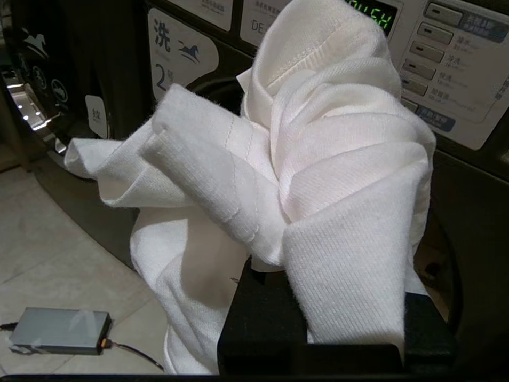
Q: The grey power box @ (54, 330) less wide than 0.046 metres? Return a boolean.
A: False
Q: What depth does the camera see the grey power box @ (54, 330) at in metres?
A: About 0.883 metres.
